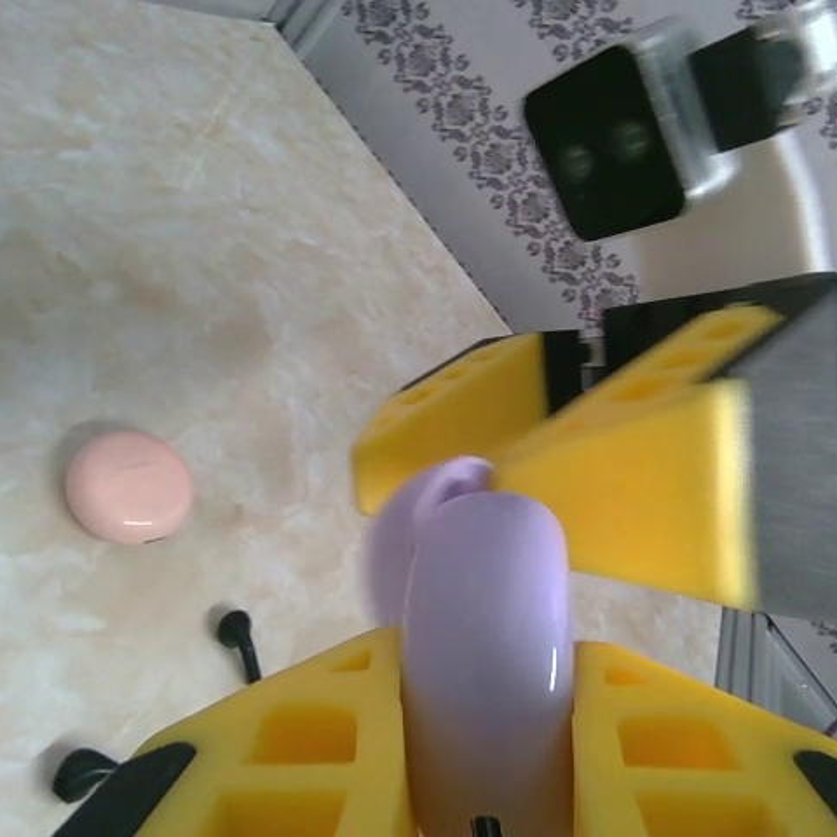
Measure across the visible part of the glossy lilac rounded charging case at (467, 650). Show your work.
True size ≈ 1.9 cm
Endpoints: (401, 655), (573, 643)
Size in pixels = √((573 − 401)² + (655 − 643)²) = 172 px
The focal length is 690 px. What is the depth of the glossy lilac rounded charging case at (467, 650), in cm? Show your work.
Distance = focal length × true size ÷ size in pixels = 690 × 1.9 ÷ 172 = 7.6 cm
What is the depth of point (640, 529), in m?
0.10
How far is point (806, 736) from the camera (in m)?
0.07
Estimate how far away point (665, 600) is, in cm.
60.1
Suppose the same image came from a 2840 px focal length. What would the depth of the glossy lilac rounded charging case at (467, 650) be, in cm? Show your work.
Distance = focal length × true size ÷ size in pixels = 2840 × 1.9 ÷ 172 = 31.4 cm
